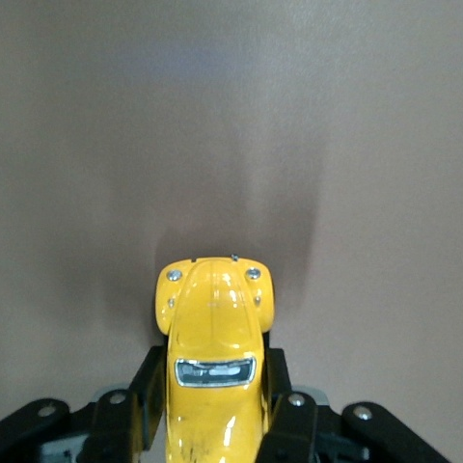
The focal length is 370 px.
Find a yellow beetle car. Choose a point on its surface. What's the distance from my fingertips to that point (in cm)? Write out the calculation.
Where the fingertips would meet: at (219, 368), depth ≈ 16.4 cm
Yellow beetle car: at (214, 301), depth ≈ 14.2 cm
Ahead = object depth - fingertip depth = 14.2 - 16.4 = -2.2 cm
Right of the fingertips ≈ 0.0 cm
Down from the fingertips ≈ -3.4 cm
Distance = sqrt(ahead^2 + right^2 + down^2) = sqrt((-2.2)^2 + 0.0^2 + (-3.4)^2) = 4.0 cm
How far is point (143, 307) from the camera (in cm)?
16.1
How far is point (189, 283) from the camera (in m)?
0.145
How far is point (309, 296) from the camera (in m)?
0.168
